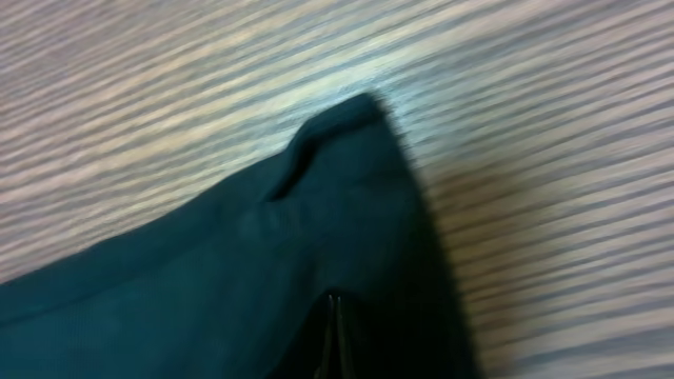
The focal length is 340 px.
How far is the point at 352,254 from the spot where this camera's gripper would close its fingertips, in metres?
0.017

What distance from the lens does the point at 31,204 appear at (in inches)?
4.90

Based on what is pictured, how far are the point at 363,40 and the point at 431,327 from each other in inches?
3.34

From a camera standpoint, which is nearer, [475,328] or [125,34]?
[475,328]

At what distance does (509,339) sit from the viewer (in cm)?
9.1

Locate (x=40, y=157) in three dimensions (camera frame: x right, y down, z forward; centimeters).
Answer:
(-10.8, -1.1, 12.4)

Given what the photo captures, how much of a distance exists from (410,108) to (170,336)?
10.6cm

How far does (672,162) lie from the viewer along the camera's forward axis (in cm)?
8.4

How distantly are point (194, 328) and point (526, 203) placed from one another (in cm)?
10.8

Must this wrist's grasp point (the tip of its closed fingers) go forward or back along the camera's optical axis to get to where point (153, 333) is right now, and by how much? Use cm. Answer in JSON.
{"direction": "forward", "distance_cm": 2.0}

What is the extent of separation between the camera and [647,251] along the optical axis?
0.279 feet

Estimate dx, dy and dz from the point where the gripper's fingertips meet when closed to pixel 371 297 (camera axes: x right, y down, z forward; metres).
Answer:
(0.011, -0.003, 0.004)

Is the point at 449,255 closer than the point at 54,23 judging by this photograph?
Yes

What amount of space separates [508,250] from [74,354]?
0.490 feet

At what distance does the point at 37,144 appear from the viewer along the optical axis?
0.124 metres

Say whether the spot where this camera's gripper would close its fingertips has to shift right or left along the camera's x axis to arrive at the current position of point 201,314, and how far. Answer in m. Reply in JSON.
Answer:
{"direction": "left", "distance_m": 0.043}

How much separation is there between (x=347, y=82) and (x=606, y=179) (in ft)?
0.242

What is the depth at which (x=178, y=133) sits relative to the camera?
0.369 feet

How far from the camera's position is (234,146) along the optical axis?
10.8 centimetres

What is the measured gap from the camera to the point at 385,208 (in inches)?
3.88

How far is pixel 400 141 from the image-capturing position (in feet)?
0.321

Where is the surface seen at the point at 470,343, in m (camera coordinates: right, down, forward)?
(0.037, 0.043, 0.093)

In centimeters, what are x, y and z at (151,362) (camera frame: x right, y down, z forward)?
(-6.2, 5.9, 11.5)

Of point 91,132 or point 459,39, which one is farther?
point 91,132

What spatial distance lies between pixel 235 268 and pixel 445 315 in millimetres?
65
